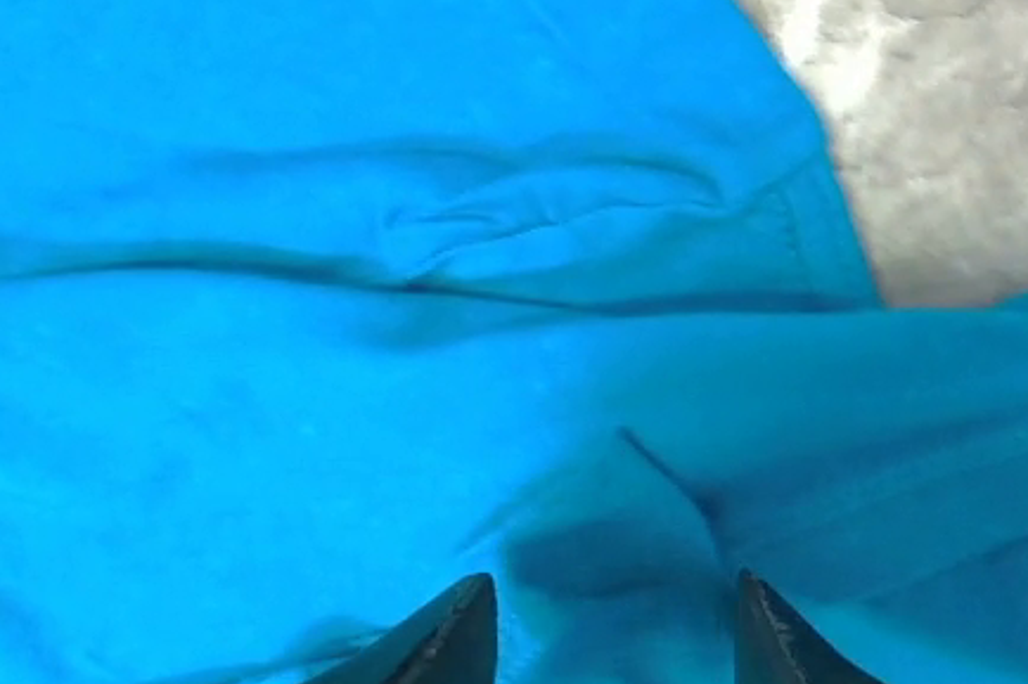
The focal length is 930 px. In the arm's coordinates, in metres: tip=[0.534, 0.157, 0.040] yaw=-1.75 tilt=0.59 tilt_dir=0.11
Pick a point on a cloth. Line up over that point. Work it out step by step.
Cloth: at (332, 268)
Spot straight below the gripper: (621, 578)
Error right in the picture: about -0.051 m
Error up in the picture: about 0.050 m
Picture right, in the arm's axes = (cos(yaw), sin(yaw)) = (cos(-1.75), sin(-1.75)) = (-0.178, -0.984)
Picture up, in the arm's axes = (-sin(yaw), cos(yaw)) = (0.984, -0.178)
Move = error right * picture right + error up * picture up = -0.051 * (-0.178, -0.984) + 0.050 * (0.984, -0.178) = (0.058, 0.041) m
New position = tip + move = (0.534, 0.157) + (0.058, 0.041) = (0.592, 0.198) m
Distance to move = sqrt(0.058^2 + 0.041^2) = 0.071 m
Lined up before moving (within 0.02 m)? 0.071 >= 0.02, so no
